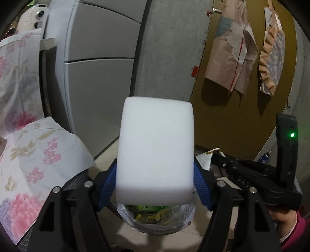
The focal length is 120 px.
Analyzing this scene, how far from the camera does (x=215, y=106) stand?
69.4 centimetres

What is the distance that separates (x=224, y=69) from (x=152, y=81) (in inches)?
20.28

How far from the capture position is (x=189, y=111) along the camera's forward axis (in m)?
0.116

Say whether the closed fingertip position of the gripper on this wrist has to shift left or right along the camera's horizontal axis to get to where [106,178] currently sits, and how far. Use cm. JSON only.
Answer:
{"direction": "left", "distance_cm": 3.6}

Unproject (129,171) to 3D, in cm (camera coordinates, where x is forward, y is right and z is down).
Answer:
(9.4, -2.1, 3.4)

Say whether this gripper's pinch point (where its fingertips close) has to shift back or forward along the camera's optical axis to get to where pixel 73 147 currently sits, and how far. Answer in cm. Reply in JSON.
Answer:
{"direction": "forward", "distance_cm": 6.0}

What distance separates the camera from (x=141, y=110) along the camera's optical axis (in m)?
0.112

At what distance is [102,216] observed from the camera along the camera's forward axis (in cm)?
43.9

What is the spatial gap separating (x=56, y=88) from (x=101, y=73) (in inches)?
9.62

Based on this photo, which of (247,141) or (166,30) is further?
(247,141)

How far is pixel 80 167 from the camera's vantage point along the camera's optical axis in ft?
0.546

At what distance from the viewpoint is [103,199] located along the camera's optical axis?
2.54 inches

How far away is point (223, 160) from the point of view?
0.169m

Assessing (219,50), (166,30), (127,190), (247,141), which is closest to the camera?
(127,190)

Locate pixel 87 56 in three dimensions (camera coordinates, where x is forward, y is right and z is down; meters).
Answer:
(0.372, -0.286, -0.315)

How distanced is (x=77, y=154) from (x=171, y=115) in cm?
18.3

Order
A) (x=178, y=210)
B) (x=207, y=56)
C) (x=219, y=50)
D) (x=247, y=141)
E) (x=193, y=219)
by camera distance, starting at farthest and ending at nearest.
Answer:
1. (x=247, y=141)
2. (x=207, y=56)
3. (x=193, y=219)
4. (x=219, y=50)
5. (x=178, y=210)

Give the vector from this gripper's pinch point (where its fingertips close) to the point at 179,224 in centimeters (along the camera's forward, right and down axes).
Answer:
(13.7, 7.2, 24.2)

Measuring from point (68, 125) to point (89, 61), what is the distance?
318 millimetres

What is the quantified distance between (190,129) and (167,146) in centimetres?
2.9

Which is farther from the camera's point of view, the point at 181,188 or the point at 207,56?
the point at 207,56

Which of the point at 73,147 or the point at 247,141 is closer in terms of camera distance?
the point at 73,147

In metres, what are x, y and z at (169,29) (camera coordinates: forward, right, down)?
(0.592, 0.103, -0.688)

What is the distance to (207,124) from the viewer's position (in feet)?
2.550

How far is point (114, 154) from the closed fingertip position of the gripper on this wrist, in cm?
73.1

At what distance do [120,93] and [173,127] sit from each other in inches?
28.05

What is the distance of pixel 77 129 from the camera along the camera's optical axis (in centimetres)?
49.1
